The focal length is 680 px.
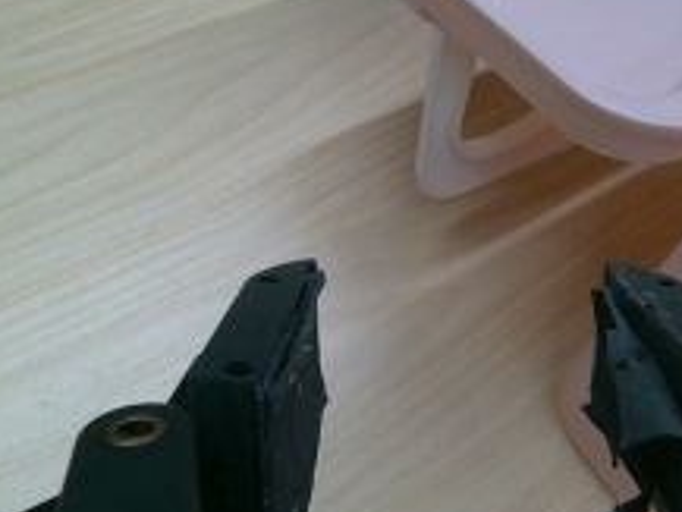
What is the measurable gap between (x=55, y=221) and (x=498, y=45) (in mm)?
176

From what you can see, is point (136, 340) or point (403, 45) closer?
point (136, 340)

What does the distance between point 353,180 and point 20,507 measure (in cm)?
16.3

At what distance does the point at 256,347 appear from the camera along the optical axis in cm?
8.2

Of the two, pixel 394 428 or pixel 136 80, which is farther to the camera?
pixel 136 80

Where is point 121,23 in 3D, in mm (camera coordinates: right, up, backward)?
(-96, 103, -315)

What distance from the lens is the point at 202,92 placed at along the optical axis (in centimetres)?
29.8

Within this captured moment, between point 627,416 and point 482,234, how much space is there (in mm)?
196

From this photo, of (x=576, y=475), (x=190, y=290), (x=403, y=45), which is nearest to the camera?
(x=576, y=475)

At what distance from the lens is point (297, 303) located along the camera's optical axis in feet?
0.307

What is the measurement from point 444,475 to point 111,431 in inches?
6.75

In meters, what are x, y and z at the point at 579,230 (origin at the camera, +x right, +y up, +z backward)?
(0.099, 0.010, -0.276)

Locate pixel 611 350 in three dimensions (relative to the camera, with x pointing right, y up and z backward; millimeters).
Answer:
(37, -13, -90)

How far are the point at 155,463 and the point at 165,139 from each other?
0.769 ft

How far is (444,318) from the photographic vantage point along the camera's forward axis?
0.828ft

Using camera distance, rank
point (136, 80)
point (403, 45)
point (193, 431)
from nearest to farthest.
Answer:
1. point (193, 431)
2. point (136, 80)
3. point (403, 45)

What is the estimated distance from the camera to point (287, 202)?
0.273m

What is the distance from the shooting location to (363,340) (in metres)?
0.245

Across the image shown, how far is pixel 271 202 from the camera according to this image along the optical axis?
0.273 m

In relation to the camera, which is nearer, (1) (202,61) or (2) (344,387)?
(2) (344,387)

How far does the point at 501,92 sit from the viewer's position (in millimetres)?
311

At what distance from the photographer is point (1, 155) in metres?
0.275

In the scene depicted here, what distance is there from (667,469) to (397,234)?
196 millimetres
